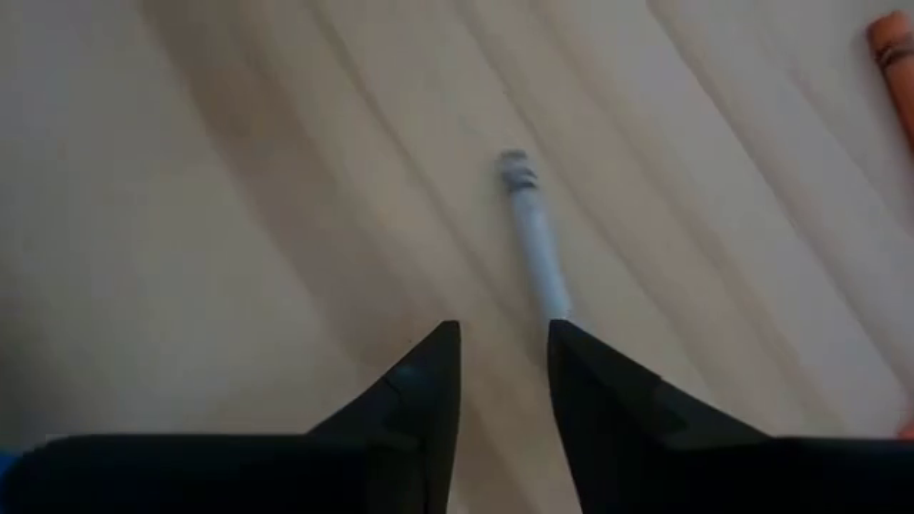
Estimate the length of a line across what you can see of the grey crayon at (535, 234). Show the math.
Actual size: about 1.1 cm
Edge pixels: (519, 239), (552, 230)
Size in the image = sqrt((552 - 519)^2 + (239 - 230)^2) = 34 px
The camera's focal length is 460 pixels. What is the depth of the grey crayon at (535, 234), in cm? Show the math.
Depth = focal length * actual size / size in the image = 460 * 1.1 / 34 = 14.9 cm
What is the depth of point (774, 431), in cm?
13.9
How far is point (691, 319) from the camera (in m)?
0.143
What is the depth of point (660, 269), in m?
0.144
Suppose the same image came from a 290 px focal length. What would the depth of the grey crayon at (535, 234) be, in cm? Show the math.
Depth = focal length * actual size / size in the image = 290 * 1.1 / 34 = 9.4 cm
